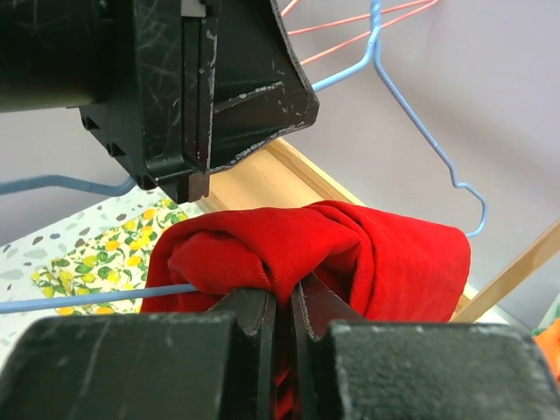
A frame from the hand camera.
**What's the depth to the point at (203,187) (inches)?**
Roughly 4.0 inches.

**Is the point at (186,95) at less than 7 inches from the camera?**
yep

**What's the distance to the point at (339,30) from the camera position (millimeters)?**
About 614 millimeters.

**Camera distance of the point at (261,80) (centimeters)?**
The camera is 13.0 centimeters from the point at (261,80).

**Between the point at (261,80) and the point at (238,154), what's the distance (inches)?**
Approximately 1.2 inches.

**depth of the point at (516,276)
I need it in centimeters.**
34.4 centimeters, roughly.

